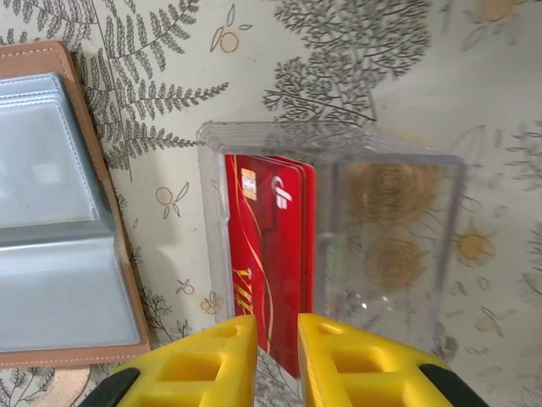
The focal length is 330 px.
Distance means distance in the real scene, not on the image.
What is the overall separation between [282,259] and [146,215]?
3.11 inches

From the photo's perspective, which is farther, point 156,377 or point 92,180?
point 92,180

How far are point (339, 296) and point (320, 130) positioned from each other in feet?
0.282

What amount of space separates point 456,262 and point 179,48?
0.528 ft

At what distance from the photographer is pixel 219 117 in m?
0.142

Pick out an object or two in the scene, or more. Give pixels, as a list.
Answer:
- clear plastic box (390, 246)

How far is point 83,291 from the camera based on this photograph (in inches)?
6.44

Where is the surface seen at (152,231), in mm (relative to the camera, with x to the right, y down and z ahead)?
(-59, 14, 162)

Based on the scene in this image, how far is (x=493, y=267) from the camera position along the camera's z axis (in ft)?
0.533

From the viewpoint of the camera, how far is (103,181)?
150mm

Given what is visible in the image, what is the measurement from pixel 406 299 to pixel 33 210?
18.3cm

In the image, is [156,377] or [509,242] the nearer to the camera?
[156,377]

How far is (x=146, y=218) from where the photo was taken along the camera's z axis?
6.29 inches

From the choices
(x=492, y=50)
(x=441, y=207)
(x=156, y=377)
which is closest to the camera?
(x=156, y=377)

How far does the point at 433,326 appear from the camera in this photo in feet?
0.578

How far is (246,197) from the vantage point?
0.405 feet

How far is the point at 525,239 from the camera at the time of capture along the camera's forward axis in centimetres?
15.7

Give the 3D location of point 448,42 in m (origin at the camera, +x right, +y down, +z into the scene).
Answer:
(0.069, -0.063, 0.129)
